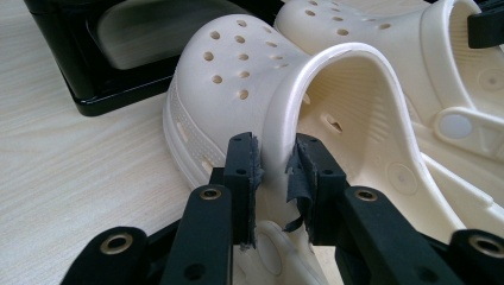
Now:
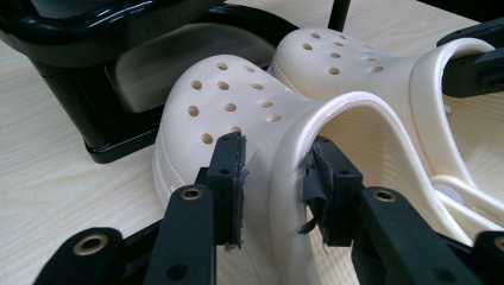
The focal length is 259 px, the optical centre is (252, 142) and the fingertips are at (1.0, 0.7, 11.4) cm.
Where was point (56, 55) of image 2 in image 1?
out of view
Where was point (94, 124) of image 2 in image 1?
[83, 72]
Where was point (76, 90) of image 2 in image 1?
[67, 33]
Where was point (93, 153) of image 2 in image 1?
[80, 105]
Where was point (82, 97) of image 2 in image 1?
[72, 42]
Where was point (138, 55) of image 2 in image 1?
[119, 18]
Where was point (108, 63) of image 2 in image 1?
[92, 19]
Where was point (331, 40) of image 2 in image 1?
[328, 7]
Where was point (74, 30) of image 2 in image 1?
out of view
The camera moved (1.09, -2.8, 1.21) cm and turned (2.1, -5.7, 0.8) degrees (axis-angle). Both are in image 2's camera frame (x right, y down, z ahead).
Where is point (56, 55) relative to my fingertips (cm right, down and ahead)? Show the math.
Match in image 1: out of view, so can't triangulate
Depth: about 13.3 cm
Right of the camera: about -10.2 cm
Down from the camera: about -4.6 cm
From the fingertips = (right, down, depth) - fingertips = (-10.2, -4.6, 13.3) - (1.0, 0.7, 11.4) = (-11.2, -5.3, 1.9) cm
Is that point where the fingertips would close? no
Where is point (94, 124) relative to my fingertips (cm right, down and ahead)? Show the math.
Match in image 1: (83, 72)
Lens distortion: small
Without the rotation = (83, 72) rotated by (-2.1, 5.7, -0.8) degrees = (118, 88)
Shift in y = 88 - 124 = -36 px
Pixels from centre = 88 - 142 = -54 px
Depth = (focal length * move down - pixels from centre * move ahead) / shift = (259 * (-2.8) - (-54) * 1.21) / (-36) = (-725.2 - (-65.34)) / (-36) = -659.86 / (-36) = 18.3 cm
Right of the camera = (x - centre x) * depth / focal length = (94 - 252) * 18.3 / 259 = -11.2 cm
Down from the camera = (y - centre y) * depth / focal length = (124 - 142) * 18.3 / 259 = -1.3 cm
From the fingertips = (right, down, depth) - fingertips = (-11.2, -1.3, 18.3) - (1.0, 0.7, 11.4) = (-12.2, -2.0, 6.9) cm
Is that point where the fingertips would close? no
